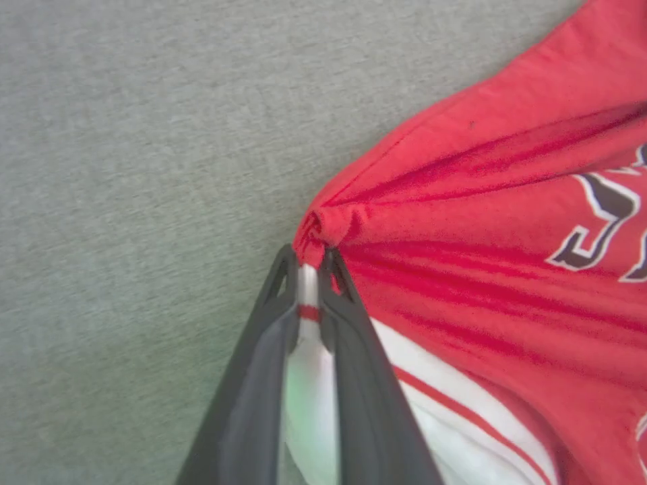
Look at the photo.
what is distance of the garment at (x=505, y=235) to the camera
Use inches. 5.0 in.
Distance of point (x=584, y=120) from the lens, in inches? It's roughly 5.5 in from the lens.
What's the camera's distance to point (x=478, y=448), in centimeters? That's 12.0 cm.
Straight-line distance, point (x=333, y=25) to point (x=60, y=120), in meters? 0.111 m
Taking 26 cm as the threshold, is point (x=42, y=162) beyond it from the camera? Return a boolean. false
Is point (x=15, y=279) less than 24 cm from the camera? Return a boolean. true
